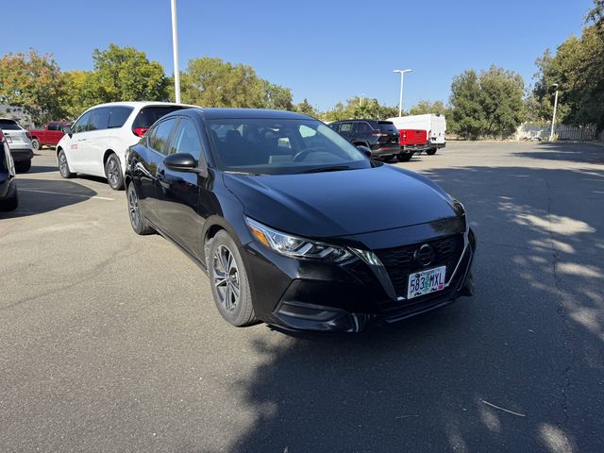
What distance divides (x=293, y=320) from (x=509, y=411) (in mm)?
1295

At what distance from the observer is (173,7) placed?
17016mm

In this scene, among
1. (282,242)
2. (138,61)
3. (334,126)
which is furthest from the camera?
(138,61)

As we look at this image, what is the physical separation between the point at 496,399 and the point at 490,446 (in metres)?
0.41

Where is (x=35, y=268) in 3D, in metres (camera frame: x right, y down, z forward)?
(-2.83, 0.45, 4.68)

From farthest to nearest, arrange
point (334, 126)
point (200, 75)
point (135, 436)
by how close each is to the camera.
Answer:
point (200, 75) → point (334, 126) → point (135, 436)

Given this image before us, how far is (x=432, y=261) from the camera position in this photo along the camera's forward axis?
9.41 feet

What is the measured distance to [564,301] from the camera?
3795 millimetres

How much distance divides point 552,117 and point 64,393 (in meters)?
68.1

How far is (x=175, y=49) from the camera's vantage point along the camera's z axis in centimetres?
1745

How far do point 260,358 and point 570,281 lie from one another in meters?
3.18

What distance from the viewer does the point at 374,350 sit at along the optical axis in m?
2.98

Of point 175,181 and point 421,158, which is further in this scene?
point 421,158

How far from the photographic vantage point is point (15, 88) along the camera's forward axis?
3700cm

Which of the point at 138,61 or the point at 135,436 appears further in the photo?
the point at 138,61

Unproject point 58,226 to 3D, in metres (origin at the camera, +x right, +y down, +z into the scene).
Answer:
(-3.54, 0.01, 6.42)

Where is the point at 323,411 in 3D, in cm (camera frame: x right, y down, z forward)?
(12, 101, 240)

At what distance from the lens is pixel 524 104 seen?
195 ft

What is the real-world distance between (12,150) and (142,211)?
894 cm

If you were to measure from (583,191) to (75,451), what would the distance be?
11.0 metres

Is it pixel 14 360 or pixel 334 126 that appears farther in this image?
pixel 334 126

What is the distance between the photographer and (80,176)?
38.2 ft

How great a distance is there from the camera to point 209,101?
59062 mm
